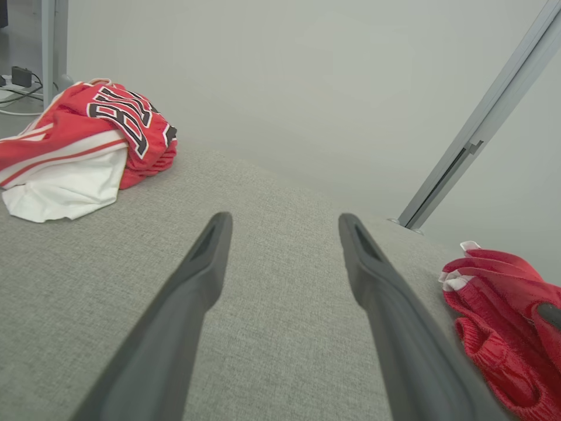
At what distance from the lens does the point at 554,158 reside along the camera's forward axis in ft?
1.948

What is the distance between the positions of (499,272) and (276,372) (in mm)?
224

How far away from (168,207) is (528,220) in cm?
82.6

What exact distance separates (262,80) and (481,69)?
472mm

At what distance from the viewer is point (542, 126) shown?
0.572 m

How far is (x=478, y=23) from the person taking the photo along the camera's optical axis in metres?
0.519

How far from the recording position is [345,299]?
0.861ft

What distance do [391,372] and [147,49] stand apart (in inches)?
33.25

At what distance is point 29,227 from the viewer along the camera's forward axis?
22.4 centimetres

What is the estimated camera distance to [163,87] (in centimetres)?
73.5

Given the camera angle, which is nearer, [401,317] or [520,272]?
[401,317]

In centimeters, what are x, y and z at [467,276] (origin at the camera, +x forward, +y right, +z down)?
(28.4, 19.2, 6.8)

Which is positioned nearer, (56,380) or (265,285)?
(56,380)

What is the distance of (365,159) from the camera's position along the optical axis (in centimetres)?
70.0

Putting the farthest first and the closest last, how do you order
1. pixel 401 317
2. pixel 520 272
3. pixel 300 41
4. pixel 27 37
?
pixel 27 37
pixel 300 41
pixel 520 272
pixel 401 317

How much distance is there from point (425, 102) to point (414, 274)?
453 millimetres

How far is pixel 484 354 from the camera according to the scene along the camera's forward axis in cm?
22.1

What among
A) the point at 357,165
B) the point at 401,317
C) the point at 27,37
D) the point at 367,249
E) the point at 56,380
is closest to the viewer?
the point at 401,317

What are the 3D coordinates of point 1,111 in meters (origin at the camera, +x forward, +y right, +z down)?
(0.973, -0.953, -0.338)

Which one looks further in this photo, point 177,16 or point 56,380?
point 177,16

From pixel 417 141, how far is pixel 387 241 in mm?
385

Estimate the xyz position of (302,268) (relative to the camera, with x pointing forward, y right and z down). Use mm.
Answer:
(279, 22, 56)

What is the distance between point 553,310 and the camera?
207mm
